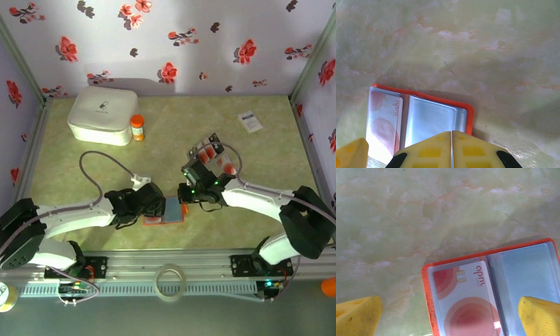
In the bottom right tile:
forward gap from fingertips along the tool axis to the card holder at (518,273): 0.044m.
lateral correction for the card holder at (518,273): Right.
